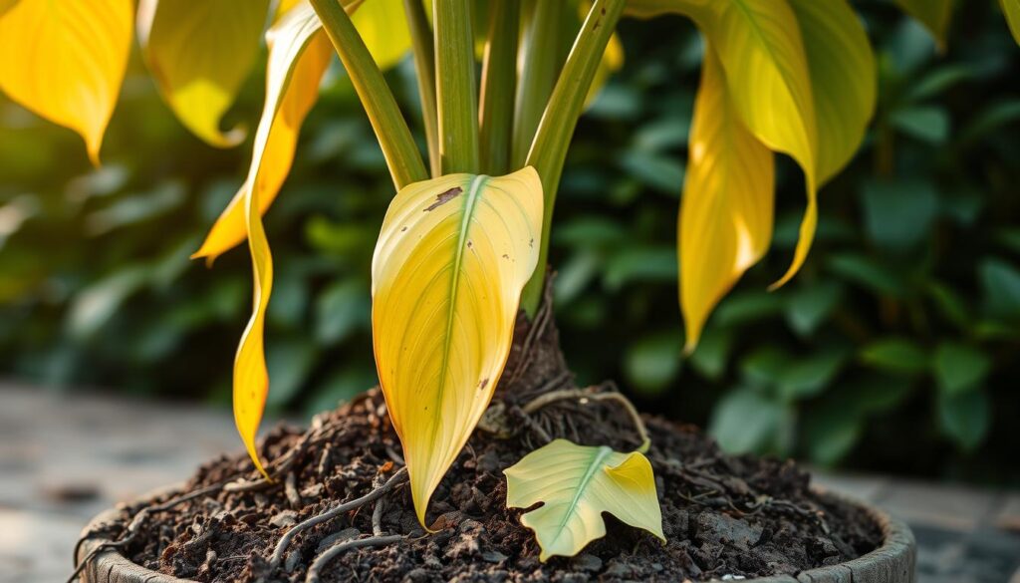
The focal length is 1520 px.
**Question:** i wonder if the small pale green leaf near <582, 494> is wider than 1 inch
**Answer:** Yep

**Question:** Planning a pinch grasp: is the large yellow leaf near <449, 307> narrower than the 1.2 inches finger gap?
**Answer:** Nope

**Question:** Report the depth value at the large yellow leaf near <449, 307>. A rough figure will do.
**Answer:** Roughly 32 inches.

